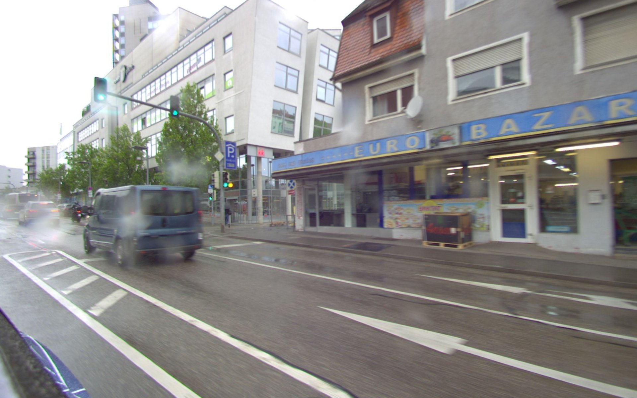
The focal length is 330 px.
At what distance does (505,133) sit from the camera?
850 cm

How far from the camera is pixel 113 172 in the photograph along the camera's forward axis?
3848cm

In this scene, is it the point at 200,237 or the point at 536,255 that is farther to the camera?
the point at 536,255

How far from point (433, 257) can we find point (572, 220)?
3687 millimetres

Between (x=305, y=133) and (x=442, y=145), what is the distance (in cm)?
2732

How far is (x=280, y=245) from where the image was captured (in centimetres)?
1219

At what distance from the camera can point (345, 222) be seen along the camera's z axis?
14.0 m

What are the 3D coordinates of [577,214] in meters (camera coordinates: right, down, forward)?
(8.25, 0.50, 10.35)

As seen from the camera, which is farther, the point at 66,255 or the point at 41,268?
the point at 66,255

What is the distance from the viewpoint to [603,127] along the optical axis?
707 cm

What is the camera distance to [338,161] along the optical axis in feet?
40.7

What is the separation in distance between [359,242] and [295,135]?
24.3 meters

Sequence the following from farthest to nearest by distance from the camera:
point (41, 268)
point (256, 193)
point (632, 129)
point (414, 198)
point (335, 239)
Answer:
point (256, 193), point (414, 198), point (335, 239), point (41, 268), point (632, 129)

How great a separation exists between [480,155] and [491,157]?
560 millimetres

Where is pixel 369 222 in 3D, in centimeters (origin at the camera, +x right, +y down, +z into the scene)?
(268, 115, 1596)

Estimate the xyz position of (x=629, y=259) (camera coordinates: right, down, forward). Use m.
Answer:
(7.19, 1.36, 7.53)

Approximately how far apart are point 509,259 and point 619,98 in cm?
464

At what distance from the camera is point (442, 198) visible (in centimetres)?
1108

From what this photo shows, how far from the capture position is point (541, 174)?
9.16 metres

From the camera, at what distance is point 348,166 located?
11.9 m

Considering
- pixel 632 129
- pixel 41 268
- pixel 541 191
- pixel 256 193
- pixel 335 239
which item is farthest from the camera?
pixel 256 193

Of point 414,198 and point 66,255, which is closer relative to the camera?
point 66,255

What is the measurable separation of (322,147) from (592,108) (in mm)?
9646
